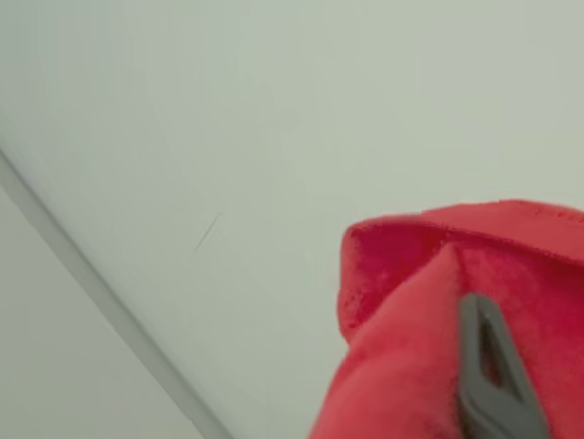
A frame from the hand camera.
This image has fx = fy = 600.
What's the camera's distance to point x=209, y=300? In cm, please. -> 78.9 cm
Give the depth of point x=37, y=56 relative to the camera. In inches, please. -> 30.0 in
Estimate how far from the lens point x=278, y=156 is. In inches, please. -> 26.0 in
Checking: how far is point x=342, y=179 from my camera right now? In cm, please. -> 62.4 cm
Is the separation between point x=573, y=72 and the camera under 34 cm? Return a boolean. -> false
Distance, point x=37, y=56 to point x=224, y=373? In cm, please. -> 43.1 cm
